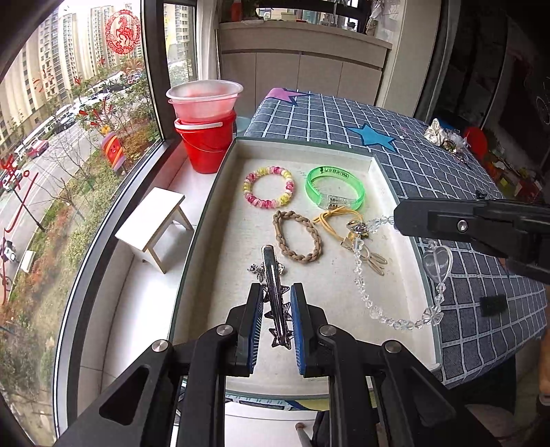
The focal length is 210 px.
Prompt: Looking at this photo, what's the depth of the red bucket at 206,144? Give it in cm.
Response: 97.9

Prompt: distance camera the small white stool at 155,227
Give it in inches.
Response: 26.2

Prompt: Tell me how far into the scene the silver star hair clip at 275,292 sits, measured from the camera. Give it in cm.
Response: 12.5

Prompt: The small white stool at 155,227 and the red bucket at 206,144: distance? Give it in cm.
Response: 54.3

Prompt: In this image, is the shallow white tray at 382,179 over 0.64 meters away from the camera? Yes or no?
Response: No.

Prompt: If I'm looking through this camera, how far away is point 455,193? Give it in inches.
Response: 12.2

